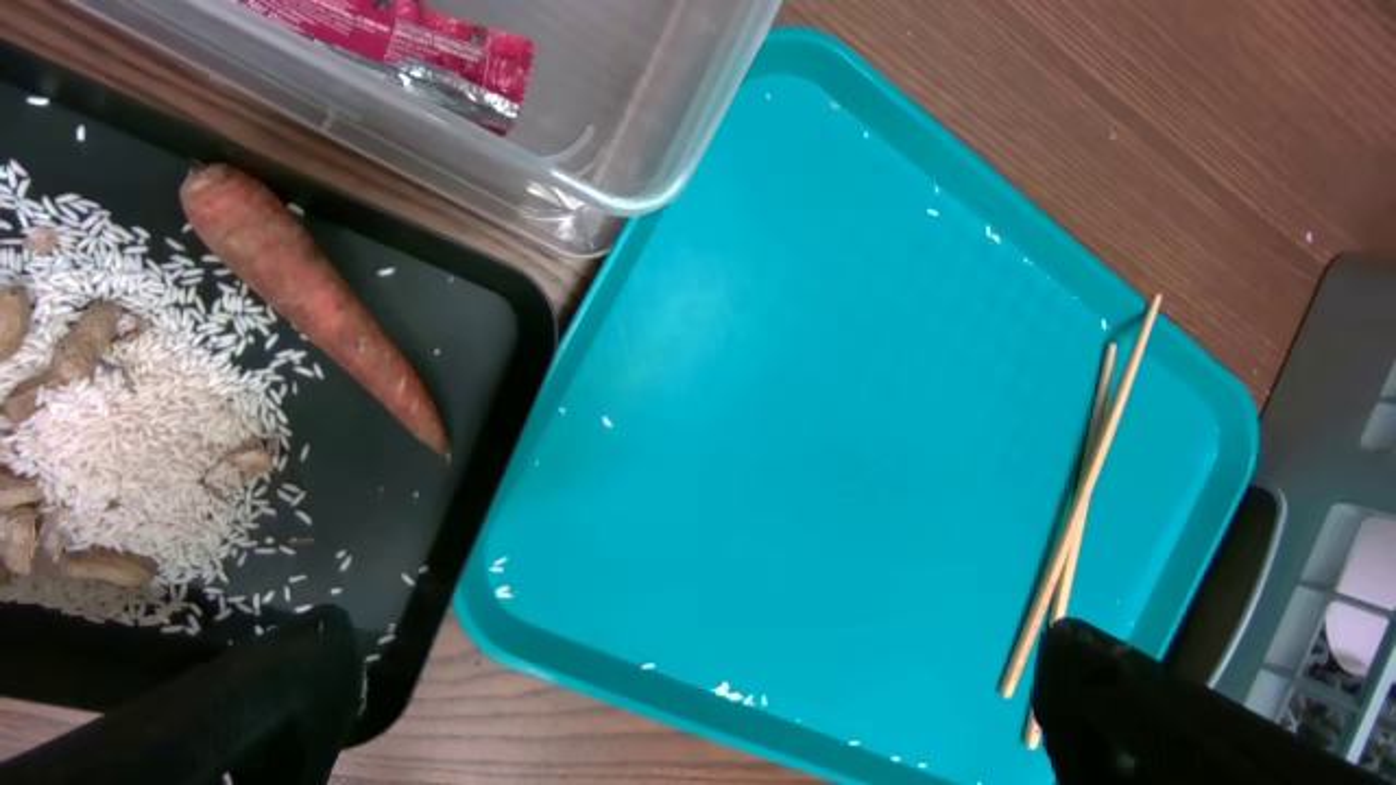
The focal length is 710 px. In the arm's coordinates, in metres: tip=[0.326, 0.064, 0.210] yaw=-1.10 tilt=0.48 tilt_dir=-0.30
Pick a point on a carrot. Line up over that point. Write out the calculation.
Carrot: pixel (249, 230)
Going straight down, the gripper lands at: (527, 419)
Offset right in the image ≈ -0.091 m
Offset up in the image ≈ 0.070 m
Image right, in the arm's axes = (cos(yaw), sin(yaw)) = (cos(-1.10), sin(-1.10)) = (0.454, -0.891)
Image up, in the arm's axes = (-sin(yaw), cos(yaw)) = (0.891, 0.454)
Move = offset right * image right + offset up * image up = -0.091 * (0.454, -0.891) + 0.070 * (0.891, 0.454) = (0.021, 0.113) m
Goal = tip + move = (0.326, 0.064) + (0.021, 0.113) = (0.347, 0.177) m
Length of the move = sqrt(0.021^2 + 0.113^2) = 0.115 m
Lined up before the move (within 0.02 m)? 0.115 >= 0.02, so no
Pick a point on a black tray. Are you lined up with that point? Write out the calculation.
Black tray: pixel (400, 502)
Going straight down, the gripper lands at: (527, 419)
Offset right in the image ≈ -0.050 m
Offset up in the image ≈ -0.033 m
Image right, in the arm's axes = (cos(yaw), sin(yaw)) = (cos(-1.10), sin(-1.10)) = (0.454, -0.891)
Image up, in the arm's axes = (-sin(yaw), cos(yaw)) = (0.891, 0.454)
Move = offset right * image right + offset up * image up = -0.050 * (0.454, -0.891) + (-0.033) * (0.891, 0.454) = (-0.052, 0.030) m
Goal = tip + move = (0.326, 0.064) + (-0.052, 0.030) = (0.274, 0.094) m
Length of the move = sqrt((-0.052)^2 + 0.030^2) = 0.060 m
Lined up (within 0.02 m)? 0.060 >= 0.02, so no
